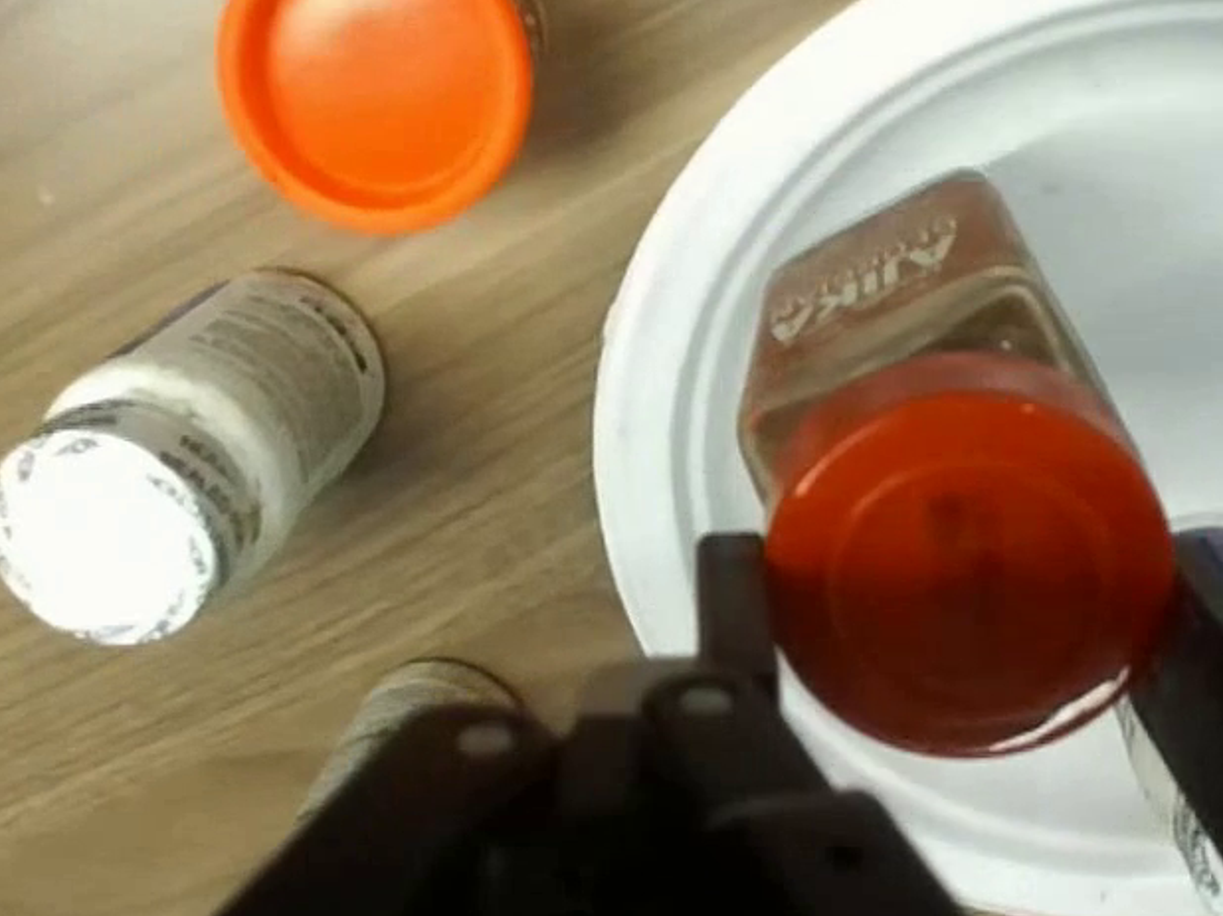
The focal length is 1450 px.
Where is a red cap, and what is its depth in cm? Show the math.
Pixel: (976, 531)
Edge pixels: (770, 573), (1174, 573)
Span in the image = 1174 - 770 = 404 px
Physical span ≈ 4.2 cm
Distance = focal length · physical span / span in the image = 1450 · 4.2 / 404 = 15.1 cm
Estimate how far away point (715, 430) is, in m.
0.295
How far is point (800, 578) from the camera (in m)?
0.154
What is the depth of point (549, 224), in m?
0.295
